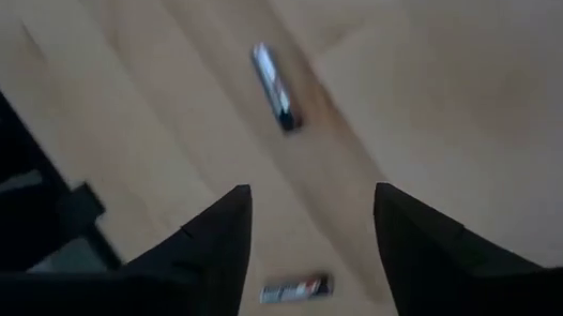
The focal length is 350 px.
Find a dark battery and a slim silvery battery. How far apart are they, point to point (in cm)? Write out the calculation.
Dark battery: pixel (294, 287), depth ~ 20.3 cm
Slim silvery battery: pixel (273, 86), depth ~ 17.0 cm
Gap in the image plane ~ 11.3 cm
Depth gap = 20.3 - 17.0 = 3.3 cm
Straight-line distance = sqrt(gap in the image plane**2 + depth gap**2) = sqrt(11.3**2 + 3.3**2) = 11.8 cm
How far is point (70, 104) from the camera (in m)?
0.228
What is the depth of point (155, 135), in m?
0.209
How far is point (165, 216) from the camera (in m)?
0.225
